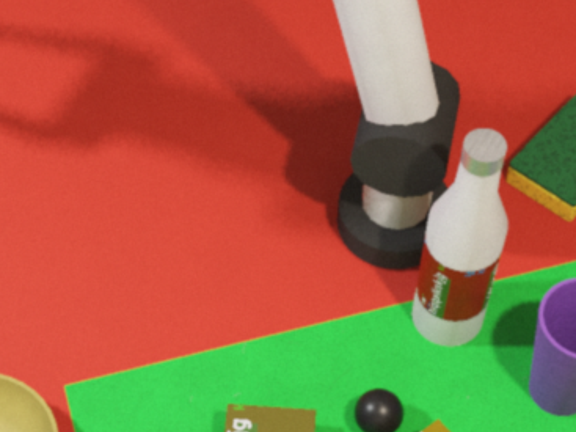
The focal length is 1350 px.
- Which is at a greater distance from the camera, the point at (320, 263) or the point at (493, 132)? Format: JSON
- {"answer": "point at (320, 263)"}
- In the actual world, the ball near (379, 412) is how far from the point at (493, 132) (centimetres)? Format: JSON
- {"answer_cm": 24.0}
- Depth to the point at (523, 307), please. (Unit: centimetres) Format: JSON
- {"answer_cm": 115.1}
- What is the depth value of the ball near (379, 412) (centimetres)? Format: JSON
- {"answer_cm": 104.9}
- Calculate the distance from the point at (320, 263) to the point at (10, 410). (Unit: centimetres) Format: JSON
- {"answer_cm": 29.5}
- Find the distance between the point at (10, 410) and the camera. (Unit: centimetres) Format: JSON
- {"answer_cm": 107.2}
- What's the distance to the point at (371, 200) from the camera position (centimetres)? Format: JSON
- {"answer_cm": 114.1}
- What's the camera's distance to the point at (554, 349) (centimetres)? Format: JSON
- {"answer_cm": 100.4}
